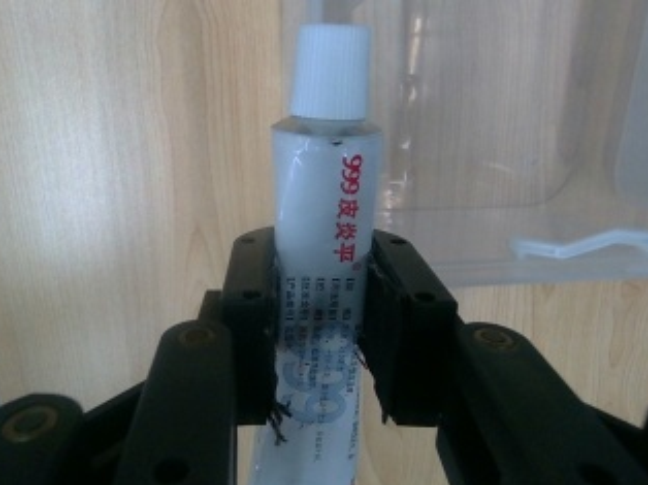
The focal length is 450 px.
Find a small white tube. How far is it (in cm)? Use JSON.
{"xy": [325, 139], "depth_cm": 8.1}
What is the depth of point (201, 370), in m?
0.07
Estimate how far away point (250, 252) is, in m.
0.09
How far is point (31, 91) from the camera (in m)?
0.23
